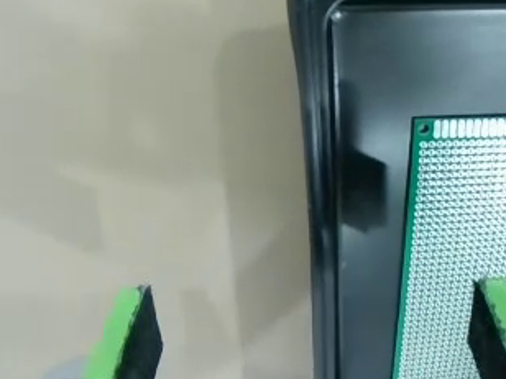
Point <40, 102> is 0.0 inches above the table.
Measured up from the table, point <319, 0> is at 1.2 inches.
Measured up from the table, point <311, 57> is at 1.2 inches.
